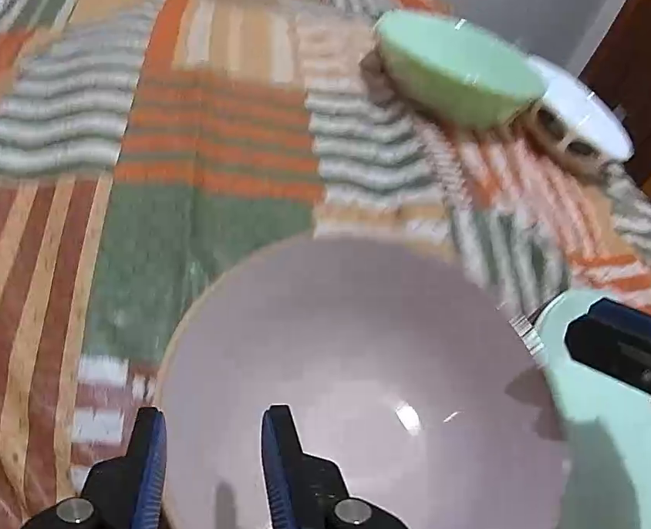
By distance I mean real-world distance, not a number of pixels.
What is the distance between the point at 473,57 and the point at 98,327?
0.38m

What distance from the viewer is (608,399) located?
0.26 meters

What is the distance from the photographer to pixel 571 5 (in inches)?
71.02

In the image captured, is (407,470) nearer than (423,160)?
Yes

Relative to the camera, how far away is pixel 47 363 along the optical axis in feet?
0.54

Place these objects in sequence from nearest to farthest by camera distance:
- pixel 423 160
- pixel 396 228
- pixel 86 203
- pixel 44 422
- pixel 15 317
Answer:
pixel 44 422 < pixel 15 317 < pixel 86 203 < pixel 396 228 < pixel 423 160

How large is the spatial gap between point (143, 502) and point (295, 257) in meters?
0.11

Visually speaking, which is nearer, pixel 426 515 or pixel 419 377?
pixel 426 515

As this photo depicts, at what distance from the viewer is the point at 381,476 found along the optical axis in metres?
0.17

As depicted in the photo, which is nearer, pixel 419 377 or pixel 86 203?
pixel 419 377

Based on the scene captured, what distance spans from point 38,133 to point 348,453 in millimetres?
243

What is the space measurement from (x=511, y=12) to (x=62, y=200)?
7.083 ft

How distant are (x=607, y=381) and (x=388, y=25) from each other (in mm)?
309

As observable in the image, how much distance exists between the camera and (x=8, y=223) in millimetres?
199

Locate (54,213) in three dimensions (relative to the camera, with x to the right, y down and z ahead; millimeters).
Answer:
(-133, -27, 207)

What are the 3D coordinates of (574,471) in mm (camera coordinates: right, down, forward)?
(141, 105, 214)

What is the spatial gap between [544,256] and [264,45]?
0.853ft

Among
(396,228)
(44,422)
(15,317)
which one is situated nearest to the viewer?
(44,422)

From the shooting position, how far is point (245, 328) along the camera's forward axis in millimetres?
157

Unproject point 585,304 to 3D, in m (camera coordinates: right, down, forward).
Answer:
(0.167, 0.021, 0.269)

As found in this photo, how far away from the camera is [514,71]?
37.2 centimetres

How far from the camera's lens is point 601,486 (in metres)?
0.22

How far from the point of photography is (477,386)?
18.8 cm
